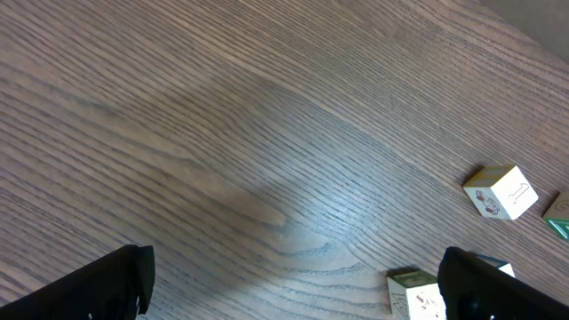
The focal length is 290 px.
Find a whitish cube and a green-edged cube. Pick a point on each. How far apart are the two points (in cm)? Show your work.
Whitish cube: pixel (500, 192), depth ≈ 21.2 cm
Green-edged cube: pixel (416, 293), depth ≈ 19.6 cm
Gap across the image ≈ 9.7 cm
Depth gap = 21.2 - 19.6 = 1.6 cm
Distance = √(gap across the image² + depth gap²) = √(9.7² + 1.6²) = 9.8 cm
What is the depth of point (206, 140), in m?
0.216
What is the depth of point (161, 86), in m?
0.215
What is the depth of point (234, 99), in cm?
22.2
